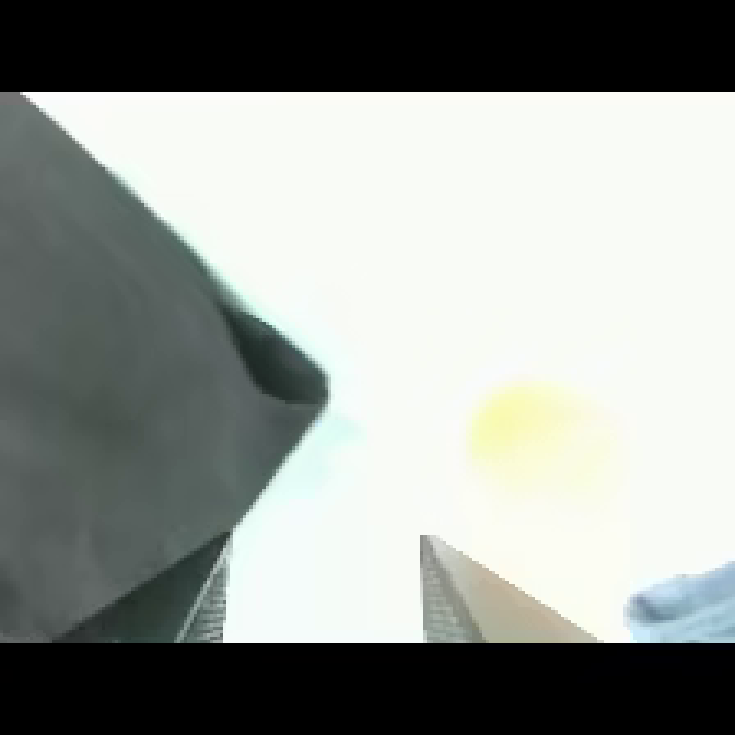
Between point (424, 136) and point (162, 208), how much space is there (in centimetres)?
8.4

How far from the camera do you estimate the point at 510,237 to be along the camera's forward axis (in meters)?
0.178

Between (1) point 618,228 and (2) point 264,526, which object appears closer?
(1) point 618,228

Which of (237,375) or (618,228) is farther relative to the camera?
(237,375)

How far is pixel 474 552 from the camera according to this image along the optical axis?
8.40 inches

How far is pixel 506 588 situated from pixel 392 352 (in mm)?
71

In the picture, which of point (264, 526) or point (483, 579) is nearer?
point (483, 579)

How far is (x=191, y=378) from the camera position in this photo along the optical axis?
240mm

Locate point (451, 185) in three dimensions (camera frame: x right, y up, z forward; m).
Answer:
(0.032, 0.054, 0.181)

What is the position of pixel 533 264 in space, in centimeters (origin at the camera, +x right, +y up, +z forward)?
(5.1, 3.4, 17.8)

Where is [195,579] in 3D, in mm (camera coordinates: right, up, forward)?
(-26, -36, 159)

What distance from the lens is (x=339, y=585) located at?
23.8 cm

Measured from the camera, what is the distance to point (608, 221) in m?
0.167

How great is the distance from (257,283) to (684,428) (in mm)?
117

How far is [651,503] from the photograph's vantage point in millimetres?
186

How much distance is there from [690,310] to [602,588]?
76mm

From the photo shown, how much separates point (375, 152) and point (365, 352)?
0.168 ft

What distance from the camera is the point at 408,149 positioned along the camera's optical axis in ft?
0.600

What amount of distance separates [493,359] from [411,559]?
0.067 meters

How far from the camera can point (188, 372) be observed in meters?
0.239

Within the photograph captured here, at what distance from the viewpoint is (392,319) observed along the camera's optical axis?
0.644 ft
